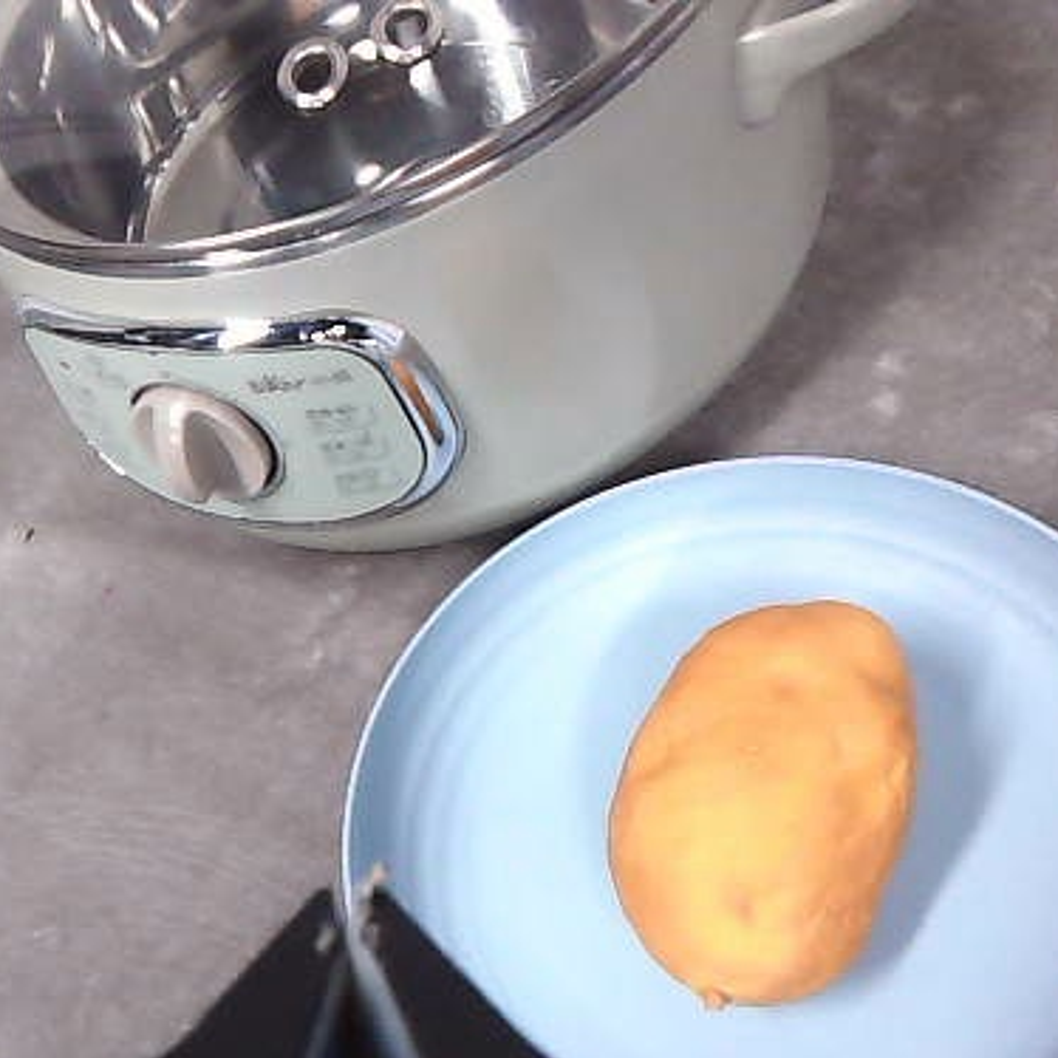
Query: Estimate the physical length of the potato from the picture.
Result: I'd guess 9.2 cm.
